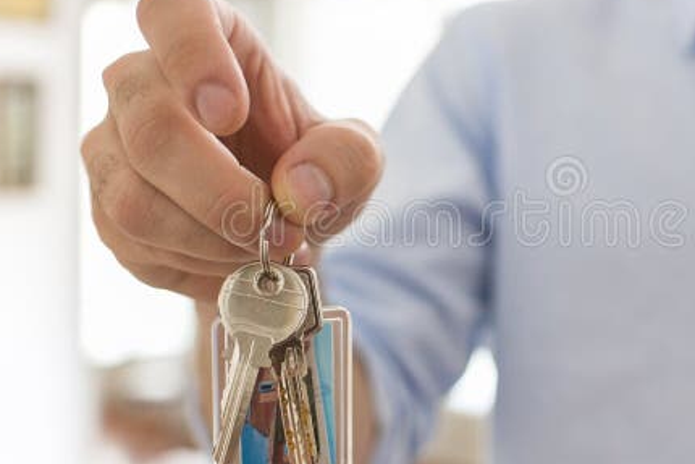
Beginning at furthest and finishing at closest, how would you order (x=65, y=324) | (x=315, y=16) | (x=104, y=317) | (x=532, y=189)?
1. (x=65, y=324)
2. (x=532, y=189)
3. (x=315, y=16)
4. (x=104, y=317)

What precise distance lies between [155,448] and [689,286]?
1356 mm

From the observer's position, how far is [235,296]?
0.21 m

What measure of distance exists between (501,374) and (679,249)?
0.38 ft

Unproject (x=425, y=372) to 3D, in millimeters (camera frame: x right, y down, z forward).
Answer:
(37, 65, 520)

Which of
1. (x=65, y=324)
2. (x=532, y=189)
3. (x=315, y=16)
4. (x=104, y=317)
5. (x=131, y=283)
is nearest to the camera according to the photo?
(x=131, y=283)

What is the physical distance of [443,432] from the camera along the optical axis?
58.7 inches

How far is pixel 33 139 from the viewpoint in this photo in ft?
6.42

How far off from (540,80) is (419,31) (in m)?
0.13

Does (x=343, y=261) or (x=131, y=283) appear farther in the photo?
(x=343, y=261)

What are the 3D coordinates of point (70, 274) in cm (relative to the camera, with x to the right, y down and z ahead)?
(-47, 7, 199)

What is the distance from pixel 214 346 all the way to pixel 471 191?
309 mm

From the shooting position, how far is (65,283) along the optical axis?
203 cm

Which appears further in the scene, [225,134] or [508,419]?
[508,419]

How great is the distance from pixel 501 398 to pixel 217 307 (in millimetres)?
367

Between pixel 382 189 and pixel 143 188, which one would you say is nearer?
pixel 143 188

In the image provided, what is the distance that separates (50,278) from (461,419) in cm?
91

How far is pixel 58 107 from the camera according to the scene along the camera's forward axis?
1926 millimetres

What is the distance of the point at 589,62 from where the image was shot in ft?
1.84

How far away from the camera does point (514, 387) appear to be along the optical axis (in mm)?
569

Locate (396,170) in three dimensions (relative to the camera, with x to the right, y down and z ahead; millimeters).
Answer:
(21, -26, 472)

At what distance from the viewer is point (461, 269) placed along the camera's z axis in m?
0.55

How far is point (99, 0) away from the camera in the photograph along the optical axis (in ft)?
1.07
